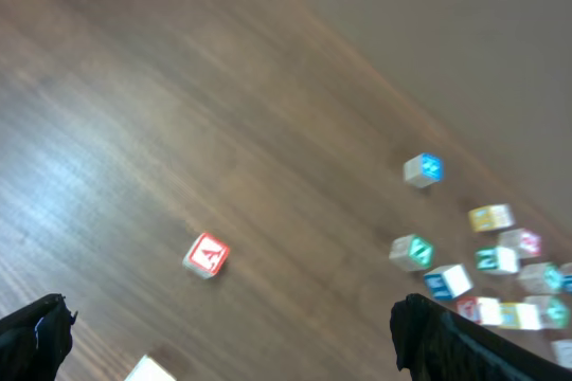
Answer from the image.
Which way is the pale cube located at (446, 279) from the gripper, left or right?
From what I can see, right.
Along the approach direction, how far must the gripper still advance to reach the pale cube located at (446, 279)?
Still 23.2cm.
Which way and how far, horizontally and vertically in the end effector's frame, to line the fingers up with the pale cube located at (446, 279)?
It's 23.6cm right and 18.7cm down in the gripper's frame.
